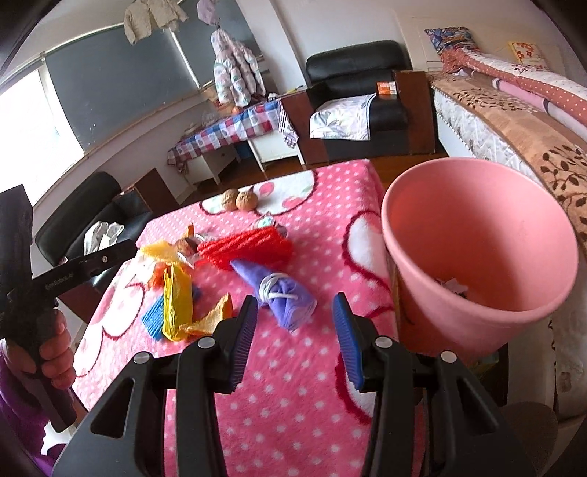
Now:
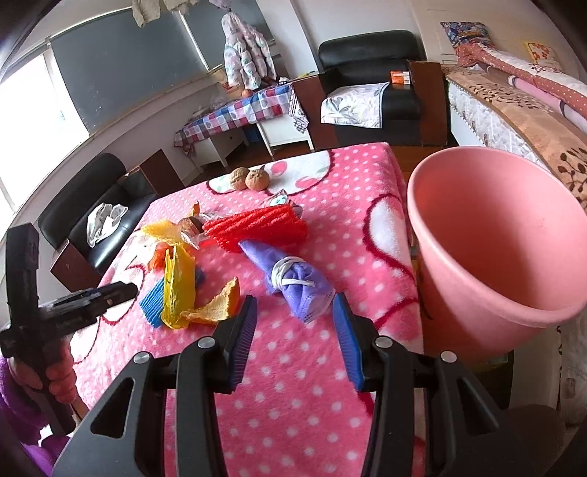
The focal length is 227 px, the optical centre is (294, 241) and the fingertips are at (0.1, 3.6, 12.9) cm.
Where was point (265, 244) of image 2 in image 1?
[253, 262]
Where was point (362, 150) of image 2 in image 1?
[344, 169]
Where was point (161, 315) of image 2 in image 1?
[162, 329]
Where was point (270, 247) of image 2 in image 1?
[258, 265]
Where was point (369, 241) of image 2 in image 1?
[348, 256]
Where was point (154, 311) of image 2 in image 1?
[155, 326]
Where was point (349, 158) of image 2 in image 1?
[331, 176]
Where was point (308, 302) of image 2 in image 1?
[290, 313]
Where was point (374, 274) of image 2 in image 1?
[351, 286]
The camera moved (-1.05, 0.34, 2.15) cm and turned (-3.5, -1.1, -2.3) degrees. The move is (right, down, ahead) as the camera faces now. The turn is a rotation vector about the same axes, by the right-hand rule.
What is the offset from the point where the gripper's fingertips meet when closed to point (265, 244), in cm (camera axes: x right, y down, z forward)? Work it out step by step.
Same point in image 1: (253, 262)
Lens distortion: small
Corrected for the turn = (253, 262) rotated by (3.5, 1.1, 2.3) degrees = (257, 246)
Disparity in x = 257 - 265 = -8 px, too small to triangulate
Estimated depth ≈ 20.2 cm
Right of the camera = (x - centre x) * depth / focal length = (265 - 294) * 20.2 / 227 = -2.6 cm
Down from the camera = (y - centre y) * depth / focal length = (244 - 241) * 20.2 / 227 = 0.3 cm
Offset = (right, down, depth) - fingertips = (-2.6, 0.3, 20.2) - (0.1, 3.6, 12.9) = (-2.7, -3.3, 7.3) cm
Between the fingers? no
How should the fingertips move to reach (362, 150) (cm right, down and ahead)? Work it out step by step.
Same point in image 1: (344, 169)
Lens distortion: small
Corrected for the turn = (344, 169) rotated by (3.5, 1.1, 2.3) degrees = (353, 155)
Disparity in x = 353 - 362 = -9 px, too small to triangulate
Estimated depth ≈ 29.8 cm
Right of the camera ≈ 9.8 cm
Down from the camera ≈ -13.1 cm
Offset = (right, down, depth) - fingertips = (9.8, -13.1, 29.8) - (0.1, 3.6, 12.9) = (9.7, -16.7, 16.9) cm
Between the fingers? no
